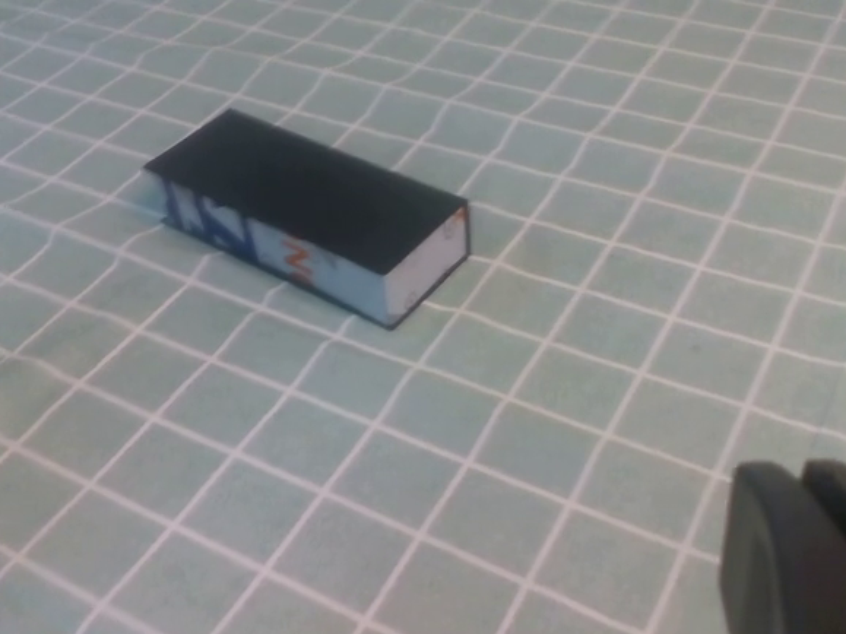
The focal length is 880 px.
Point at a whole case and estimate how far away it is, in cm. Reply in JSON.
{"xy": [310, 212], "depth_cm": 47.1}
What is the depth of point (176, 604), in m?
0.358
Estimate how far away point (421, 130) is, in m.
0.602
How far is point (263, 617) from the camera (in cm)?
35.1
